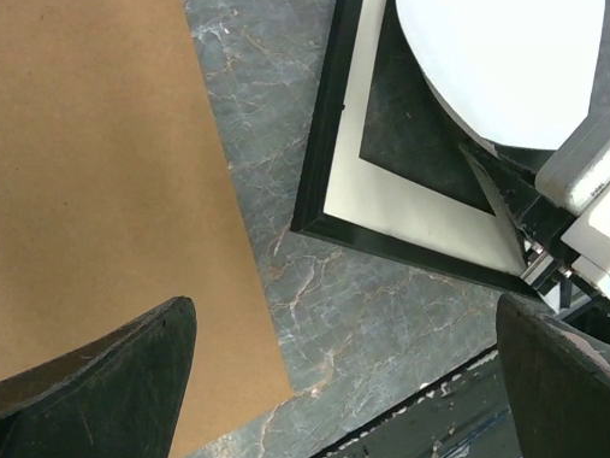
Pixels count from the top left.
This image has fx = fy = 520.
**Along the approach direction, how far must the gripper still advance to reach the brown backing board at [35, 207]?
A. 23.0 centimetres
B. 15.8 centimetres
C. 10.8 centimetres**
C

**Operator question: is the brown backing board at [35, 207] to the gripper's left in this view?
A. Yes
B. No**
A

